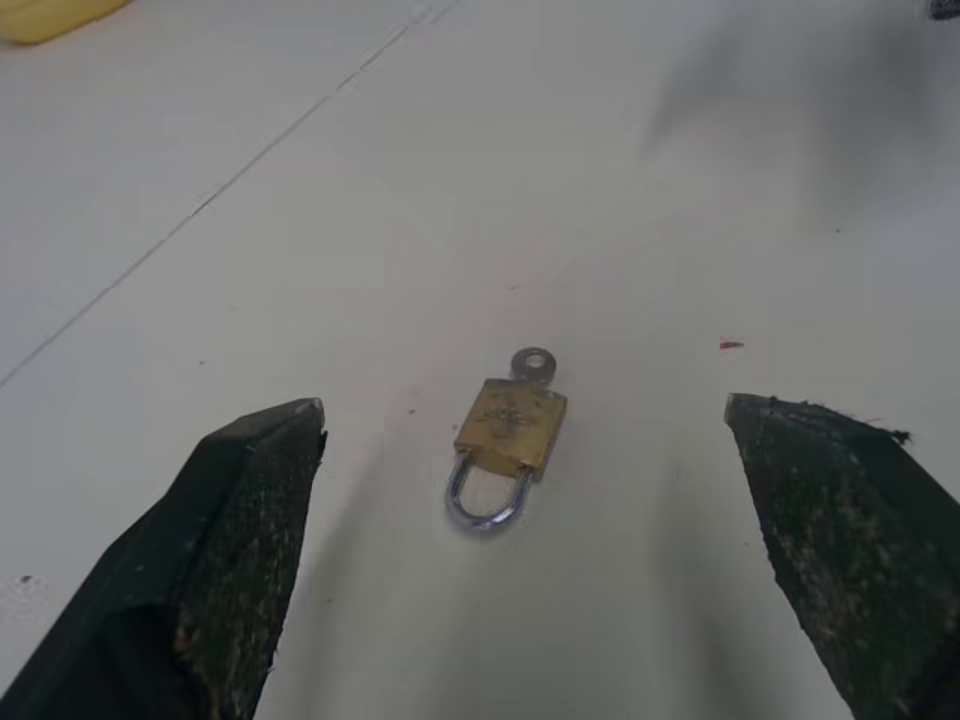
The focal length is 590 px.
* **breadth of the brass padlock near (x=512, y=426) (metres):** 0.023
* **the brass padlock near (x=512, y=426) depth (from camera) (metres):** 0.150
